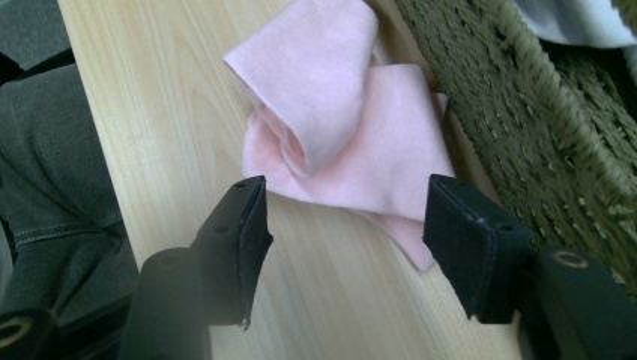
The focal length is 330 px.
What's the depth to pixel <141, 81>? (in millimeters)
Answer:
210 millimeters
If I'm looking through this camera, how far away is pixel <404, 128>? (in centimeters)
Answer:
16.3 centimeters
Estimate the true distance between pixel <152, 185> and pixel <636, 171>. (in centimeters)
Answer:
25.9 centimeters
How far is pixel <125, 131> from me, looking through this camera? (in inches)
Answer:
8.2 inches
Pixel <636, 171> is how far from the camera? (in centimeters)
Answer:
15.7 centimeters
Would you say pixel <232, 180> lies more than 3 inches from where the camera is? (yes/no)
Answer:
yes
